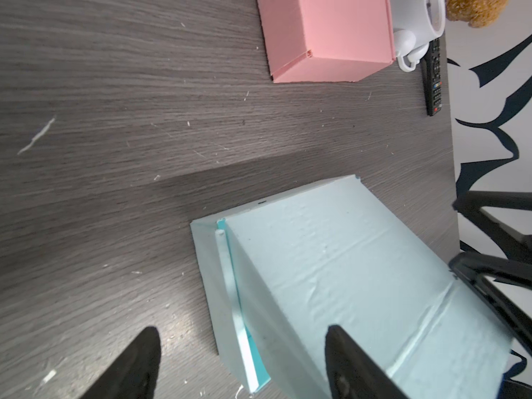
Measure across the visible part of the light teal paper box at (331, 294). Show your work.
True span ≈ 18.3 cm
Edge pixels: (203, 280), (490, 312)
Span in pixels = √((490 − 203)² + (312 − 280)²) = 289 px
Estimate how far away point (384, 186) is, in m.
0.333
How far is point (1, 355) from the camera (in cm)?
11.4
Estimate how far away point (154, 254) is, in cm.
15.4
